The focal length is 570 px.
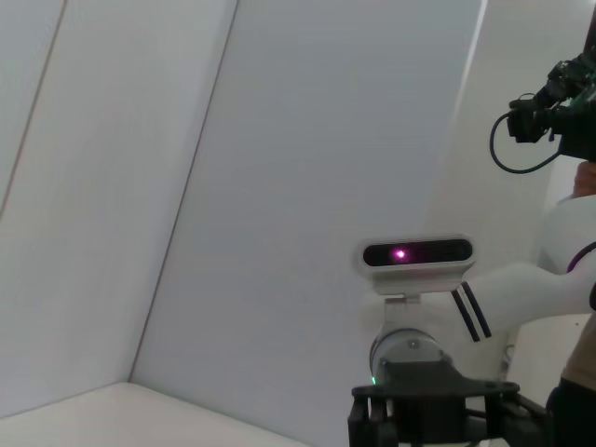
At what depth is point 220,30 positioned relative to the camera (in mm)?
885

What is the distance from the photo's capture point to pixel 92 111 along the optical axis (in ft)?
2.121

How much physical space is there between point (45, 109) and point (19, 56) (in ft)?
0.204

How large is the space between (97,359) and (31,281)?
227 millimetres

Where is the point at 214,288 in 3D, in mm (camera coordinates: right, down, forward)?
(-120, 97, 881)

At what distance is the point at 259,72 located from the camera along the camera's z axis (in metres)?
0.893

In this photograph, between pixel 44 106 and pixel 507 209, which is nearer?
pixel 44 106

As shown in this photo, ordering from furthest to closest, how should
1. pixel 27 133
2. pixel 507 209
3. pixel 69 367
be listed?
pixel 507 209 → pixel 69 367 → pixel 27 133

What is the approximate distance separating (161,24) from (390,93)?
0.342 m

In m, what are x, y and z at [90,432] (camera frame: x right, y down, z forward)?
(-0.246, 0.254, 0.702)

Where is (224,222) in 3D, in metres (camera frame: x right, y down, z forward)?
(-0.104, -0.006, 0.879)

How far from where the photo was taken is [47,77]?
1.877 ft

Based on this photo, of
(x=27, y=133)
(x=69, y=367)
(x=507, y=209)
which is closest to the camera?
(x=27, y=133)

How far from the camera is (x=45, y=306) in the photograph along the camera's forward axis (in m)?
0.662

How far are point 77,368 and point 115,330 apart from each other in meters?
0.080

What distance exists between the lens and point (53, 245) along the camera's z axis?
639 millimetres

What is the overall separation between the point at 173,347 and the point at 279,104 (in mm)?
415

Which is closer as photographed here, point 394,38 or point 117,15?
point 117,15

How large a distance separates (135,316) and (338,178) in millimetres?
376

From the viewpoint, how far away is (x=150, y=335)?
0.900 metres

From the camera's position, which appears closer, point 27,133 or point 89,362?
point 27,133

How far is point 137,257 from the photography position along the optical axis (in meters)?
0.818

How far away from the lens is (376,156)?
849 mm
